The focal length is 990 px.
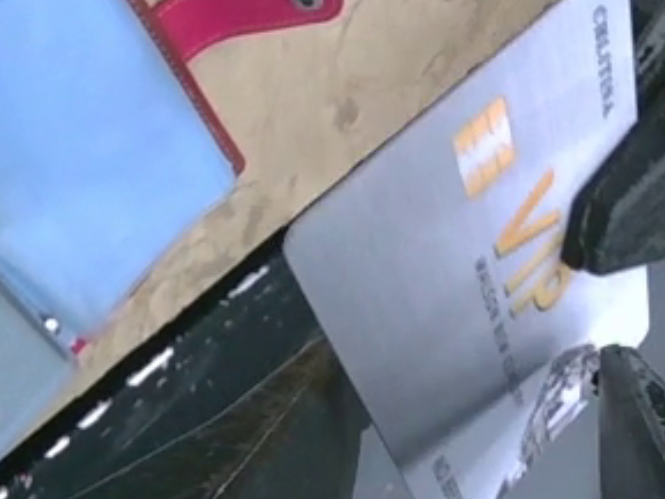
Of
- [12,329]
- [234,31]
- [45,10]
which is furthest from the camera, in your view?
[234,31]

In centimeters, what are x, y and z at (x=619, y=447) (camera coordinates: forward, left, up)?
(11.1, -3.3, -2.3)

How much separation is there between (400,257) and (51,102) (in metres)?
0.180

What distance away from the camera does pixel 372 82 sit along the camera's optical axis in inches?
15.15

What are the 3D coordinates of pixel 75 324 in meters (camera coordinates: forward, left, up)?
(0.303, 0.071, -0.021)

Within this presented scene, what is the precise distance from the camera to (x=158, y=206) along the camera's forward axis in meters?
0.311

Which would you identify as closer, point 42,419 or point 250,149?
point 42,419

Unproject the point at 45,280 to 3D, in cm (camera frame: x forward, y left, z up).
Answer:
(28.9, 7.6, -0.8)

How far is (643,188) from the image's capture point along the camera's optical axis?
13.2 centimetres

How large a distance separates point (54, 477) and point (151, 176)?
95mm

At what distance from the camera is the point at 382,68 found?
388mm

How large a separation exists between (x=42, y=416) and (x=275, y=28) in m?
0.132

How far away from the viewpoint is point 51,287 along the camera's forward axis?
29.2cm

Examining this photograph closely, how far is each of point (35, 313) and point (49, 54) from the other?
71 millimetres

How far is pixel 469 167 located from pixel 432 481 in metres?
0.051

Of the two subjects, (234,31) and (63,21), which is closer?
(63,21)

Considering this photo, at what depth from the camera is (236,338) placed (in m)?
0.364

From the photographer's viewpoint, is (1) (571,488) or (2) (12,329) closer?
(2) (12,329)

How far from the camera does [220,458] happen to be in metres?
0.099

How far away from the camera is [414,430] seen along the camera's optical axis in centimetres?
13.4

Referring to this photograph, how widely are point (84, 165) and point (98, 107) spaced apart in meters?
0.016

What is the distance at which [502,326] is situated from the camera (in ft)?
0.442

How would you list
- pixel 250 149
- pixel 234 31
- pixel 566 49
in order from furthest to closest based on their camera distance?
pixel 250 149, pixel 234 31, pixel 566 49
